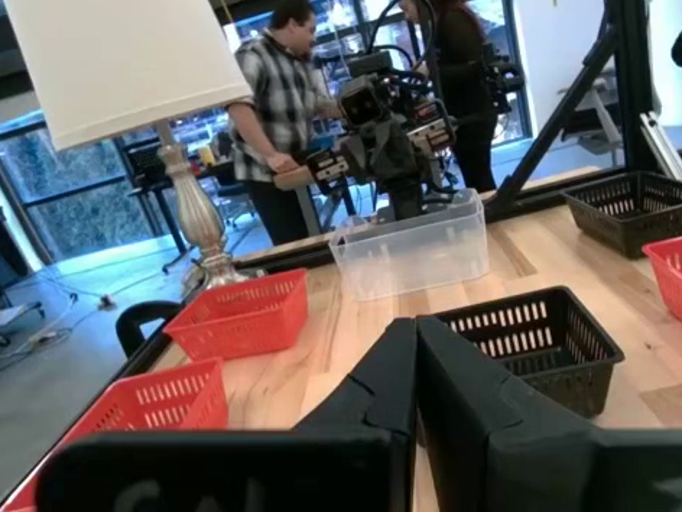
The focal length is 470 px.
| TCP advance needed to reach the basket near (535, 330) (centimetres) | 25.8 |
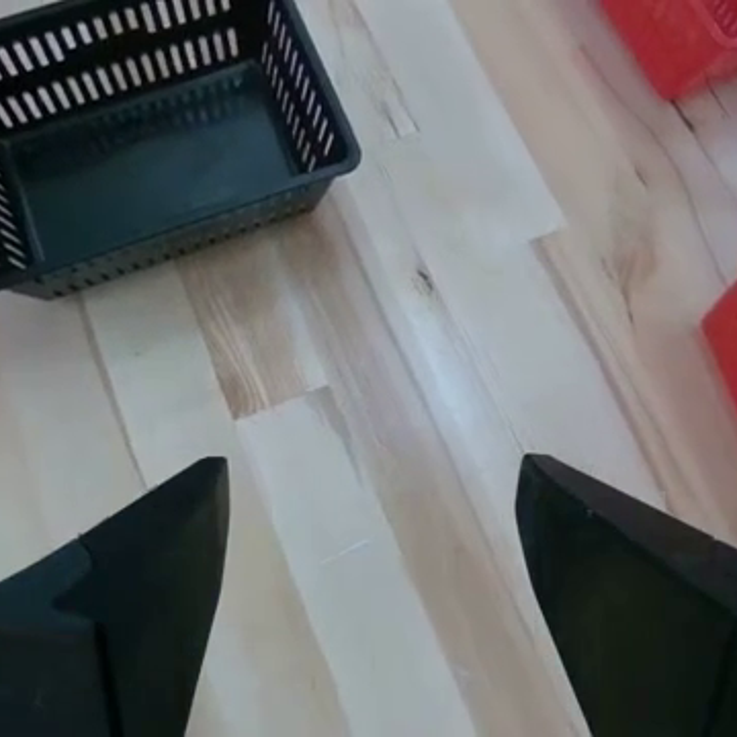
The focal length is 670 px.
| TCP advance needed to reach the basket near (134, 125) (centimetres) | 24.2 |
